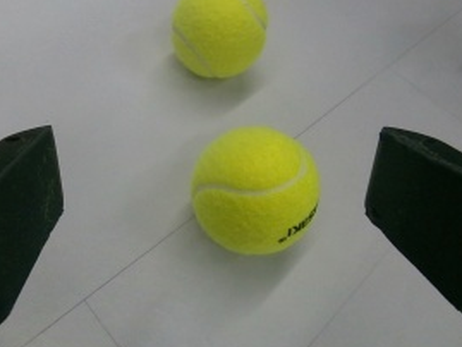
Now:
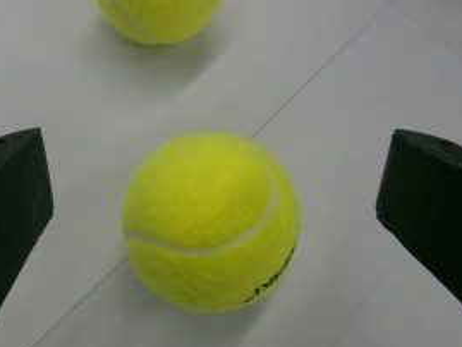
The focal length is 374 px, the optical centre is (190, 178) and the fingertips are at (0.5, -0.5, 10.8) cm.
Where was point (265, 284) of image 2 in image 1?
[295, 227]
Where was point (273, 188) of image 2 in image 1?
[303, 159]
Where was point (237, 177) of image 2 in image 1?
[280, 148]
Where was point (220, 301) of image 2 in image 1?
[264, 234]
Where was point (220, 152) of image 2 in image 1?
[268, 133]
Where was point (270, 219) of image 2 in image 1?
[301, 177]
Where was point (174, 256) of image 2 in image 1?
[235, 196]
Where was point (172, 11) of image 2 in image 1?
[230, 51]
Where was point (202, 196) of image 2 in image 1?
[257, 156]
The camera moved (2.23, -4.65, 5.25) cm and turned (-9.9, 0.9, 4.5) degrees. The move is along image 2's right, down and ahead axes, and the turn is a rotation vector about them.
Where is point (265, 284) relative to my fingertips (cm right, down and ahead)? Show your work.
Match in image 1: (295, 227)
Lens distortion: small
Corrected for the turn = (295, 227) rotated by (9.9, -0.9, -4.5) degrees = (289, 154)
Disparity in y = 154 − 284 = -130 px
Pixels from centre = 154 − 178 = -24 px
Depth = (focal length × move down − pixels from centre × move ahead) ÷ disparity = (374 × (-4.65) − (-24) × 5.25) ÷ (-130) = (-1739.1 − (-126)) ÷ (-130) = -1613.1 ÷ (-130) = 12.4 cm
Right of the camera = (x − centre x) × depth ÷ focal length = (265 − 190) × 12.4 ÷ 374 = 2.5 cm
Down from the camera = (y − centre y) × depth ÷ focal length = (284 − 178) × 12.4 ÷ 374 = 3.5 cm
Offset = (right, down, depth) − fingertips = (2.5, 3.5, 12.4) − (0.5, -0.5, 10.8) = (2.0, 4.0, 1.6) cm
Would the fingertips close on that exact spot? no
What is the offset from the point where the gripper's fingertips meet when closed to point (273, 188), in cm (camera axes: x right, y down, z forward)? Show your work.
Match in image 1: (303, 159)
Lens distortion: small
Corrected for the turn = (303, 159) rotated by (9.9, -0.9, -4.5) degrees = (295, 84)
Disparity in y = 84 − 188 = -104 px
Pixels from centre = 84 − 178 = -94 px
Depth = (focal length × move down − pixels from centre × move ahead) ÷ disparity = (374 × (-4.65) − (-94) × 5.25) ÷ (-104) = (-1739.1 − (-493.5)) ÷ (-104) = -1245.6 ÷ (-104) = 12.0 cm
Right of the camera = (x − centre x) × depth ÷ focal length = (273 − 190) × 12.0 ÷ 374 = 2.7 cm
Down from the camera = (y − centre y) × depth ÷ focal length = (188 − 178) × 12.0 ÷ 374 = 0.3 cm
Offset = (right, down, depth) − fingertips = (2.7, 0.3, 12.0) − (0.5, -0.5, 10.8) = (2.2, 0.8, 1.2) cm
Would the fingertips close on that exact spot? maybe
